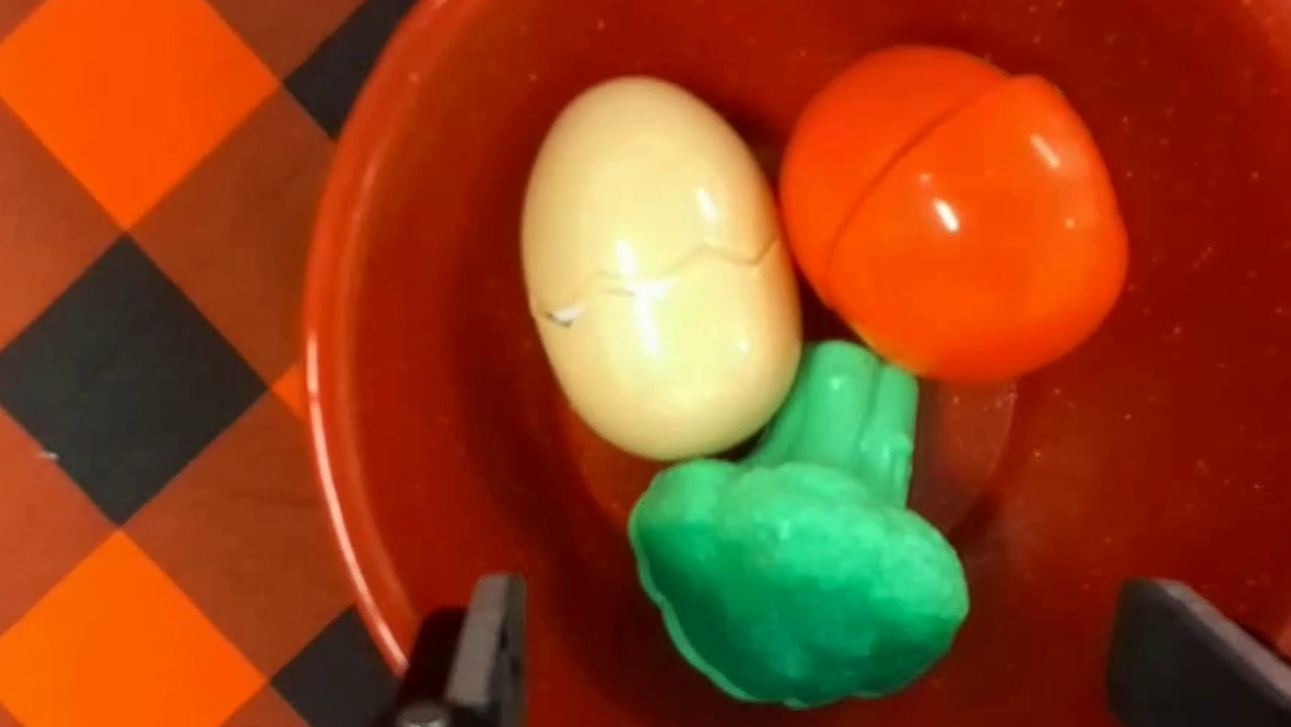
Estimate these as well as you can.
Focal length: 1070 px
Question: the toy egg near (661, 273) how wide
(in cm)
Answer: Best guess: 4.2 centimetres.

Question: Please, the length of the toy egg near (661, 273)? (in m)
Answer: Looks like 0.064 metres.

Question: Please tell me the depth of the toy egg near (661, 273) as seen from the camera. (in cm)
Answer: Approximately 16.7 centimetres.

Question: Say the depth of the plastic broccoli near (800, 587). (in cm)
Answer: Its depth is about 16.6 centimetres.

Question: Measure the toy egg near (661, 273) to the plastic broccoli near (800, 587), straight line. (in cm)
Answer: I get 5.3 centimetres.

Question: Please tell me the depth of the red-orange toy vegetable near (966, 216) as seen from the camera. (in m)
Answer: The red-orange toy vegetable near (966, 216) sits about 0.157 metres away.

